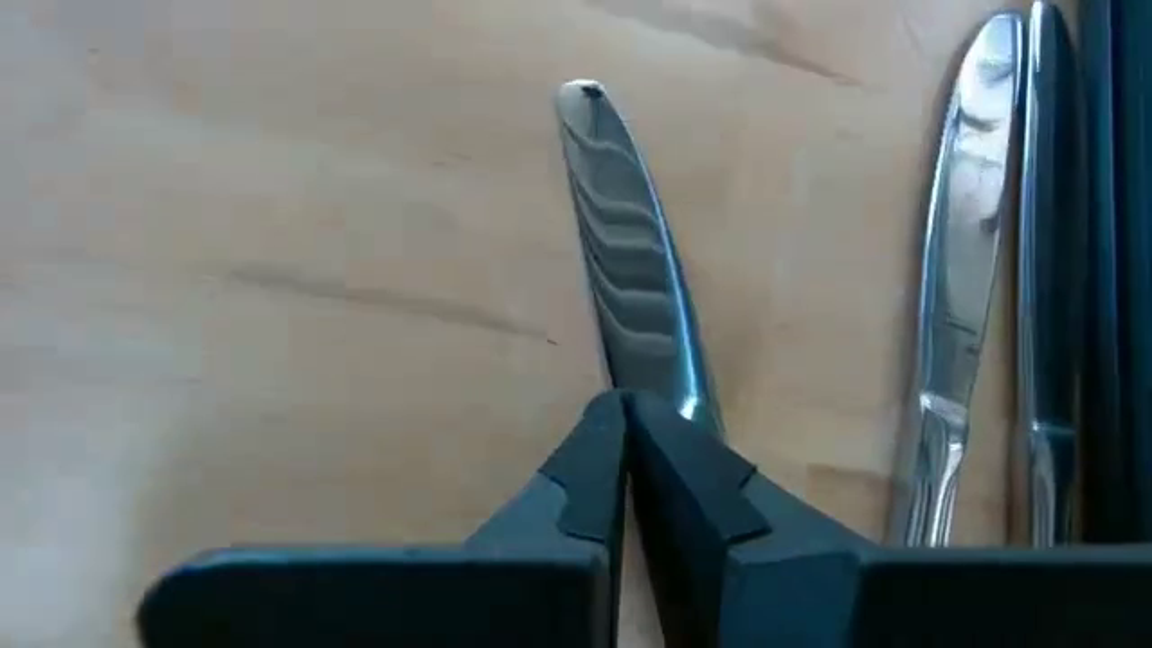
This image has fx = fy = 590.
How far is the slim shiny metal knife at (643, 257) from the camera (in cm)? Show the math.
Actual span ≈ 1.7 cm
Edge pixels: (587, 272), (674, 250)
Apparent span = sqrt((674 - 587)^2 + (272 - 250)^2) = 90 px
Depth = focal length * actual span / apparent span = 590 * 1.7 / 90 = 11.1 cm
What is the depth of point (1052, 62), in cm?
13.7
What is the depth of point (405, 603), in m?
0.034
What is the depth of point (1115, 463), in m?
0.123
